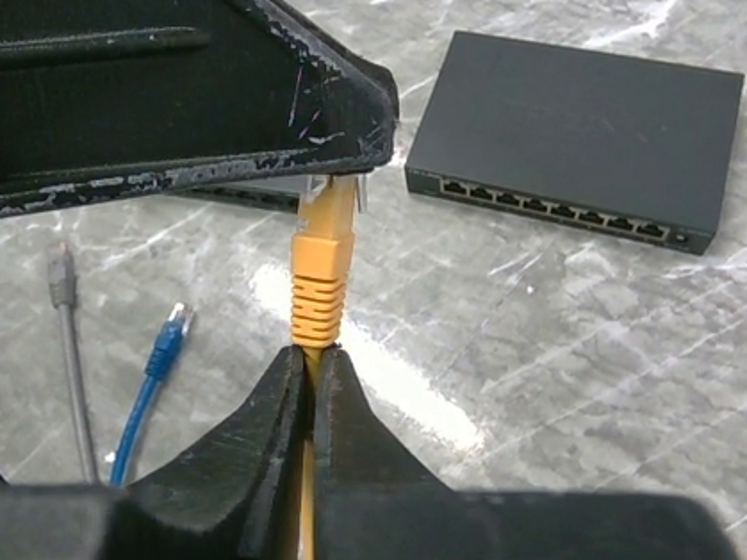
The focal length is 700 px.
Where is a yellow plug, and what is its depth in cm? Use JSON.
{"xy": [323, 252], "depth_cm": 12.9}
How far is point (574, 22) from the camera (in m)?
0.433
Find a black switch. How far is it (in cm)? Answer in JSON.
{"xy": [574, 140], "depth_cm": 36.9}
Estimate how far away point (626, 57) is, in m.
0.384
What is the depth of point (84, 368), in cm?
39.3
